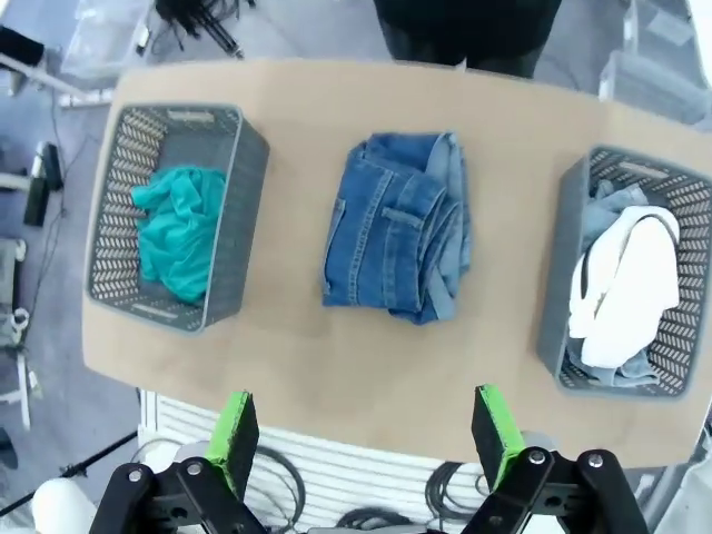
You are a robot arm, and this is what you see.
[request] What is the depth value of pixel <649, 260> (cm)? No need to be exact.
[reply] 38 cm
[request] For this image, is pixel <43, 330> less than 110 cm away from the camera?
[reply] No
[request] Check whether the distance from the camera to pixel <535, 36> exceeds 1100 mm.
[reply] No
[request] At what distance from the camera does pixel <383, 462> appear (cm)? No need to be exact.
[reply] 73 cm
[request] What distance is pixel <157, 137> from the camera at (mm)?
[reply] 599 mm
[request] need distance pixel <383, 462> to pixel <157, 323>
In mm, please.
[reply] 501 mm
